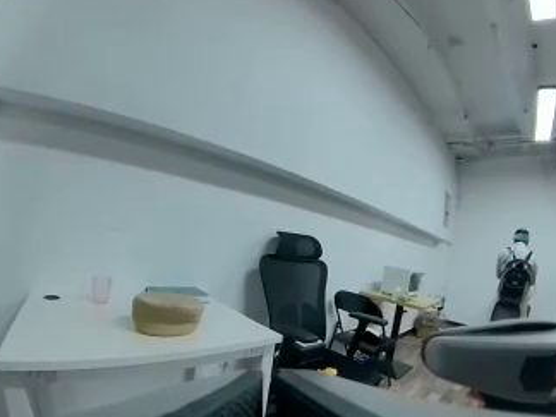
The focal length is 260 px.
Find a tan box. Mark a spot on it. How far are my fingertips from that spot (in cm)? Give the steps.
Where the fingertips would meet: at (284, 357), depth: about 11.0 cm
Tan box: at (169, 313), depth: about 71.0 cm
Ahead = object depth - fingertip depth = 71.0 - 11.0 = 60.0 cm
Right of the fingertips: about -29.3 cm
Down from the fingertips: about 16.4 cm
Straight-line distance = sqrt(ahead^2 + right^2 + down^2) = sqrt(60.0^2 + (-29.3)^2 + 16.4^2) = 68.8 cm
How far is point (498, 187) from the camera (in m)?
3.58
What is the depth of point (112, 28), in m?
0.78
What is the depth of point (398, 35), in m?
1.93
